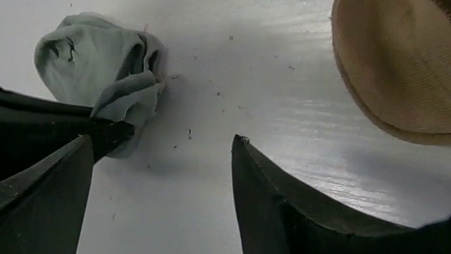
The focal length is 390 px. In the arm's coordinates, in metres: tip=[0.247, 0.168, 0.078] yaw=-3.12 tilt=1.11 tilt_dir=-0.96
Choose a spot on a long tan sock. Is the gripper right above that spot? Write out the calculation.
Long tan sock: at (408, 0)
Spot straight below the gripper: (266, 133)
Error right in the image ≈ 0.067 m
Error up in the image ≈ 0.054 m
Image right, in the arm's axes = (cos(yaw), sin(yaw)) = (cos(-3.12), sin(-3.12)) = (-1.000, -0.022)
Image up, in the arm's axes = (-sin(yaw), cos(yaw)) = (0.022, -1.000)
Move = error right * image right + error up * image up = 0.067 * (-1.000, -0.022) + 0.054 * (0.022, -1.000) = (-0.066, -0.055) m
New position = tip + move = (0.247, 0.168) + (-0.066, -0.055) = (0.181, 0.113) m
Distance to move = sqrt((-0.066)^2 + (-0.055)^2) = 0.086 m
Lined up (within 0.02 m)? 0.086 >= 0.02, so no
